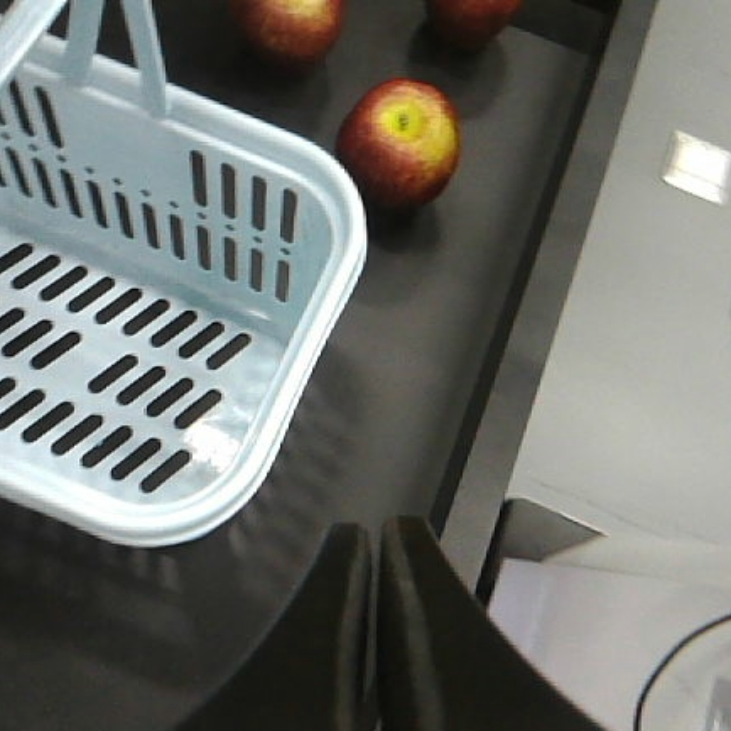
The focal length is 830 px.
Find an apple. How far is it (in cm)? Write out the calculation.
Pixel: (397, 144)
Opposite edges: (370, 90), (435, 194)
Apparent size = √((435 - 370)² + (194 - 90)²) = 123 px
True size ≈ 7.4 cm
Distance from the camera = focal length · true size / apparent size = 830 · 7.4 / 123 = 49.9 cm
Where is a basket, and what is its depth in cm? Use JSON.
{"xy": [108, 265], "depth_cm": 51.2}
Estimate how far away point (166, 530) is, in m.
0.316
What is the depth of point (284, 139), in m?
0.388
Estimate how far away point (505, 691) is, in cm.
7.5
